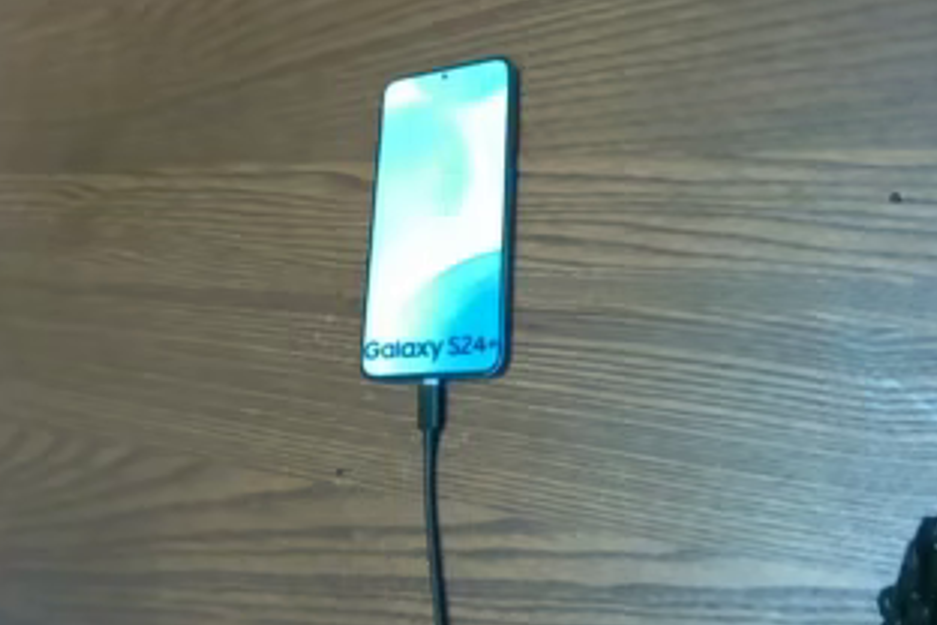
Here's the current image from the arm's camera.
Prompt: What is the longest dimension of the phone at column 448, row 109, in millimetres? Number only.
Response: 157

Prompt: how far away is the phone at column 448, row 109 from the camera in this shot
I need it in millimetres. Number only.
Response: 490

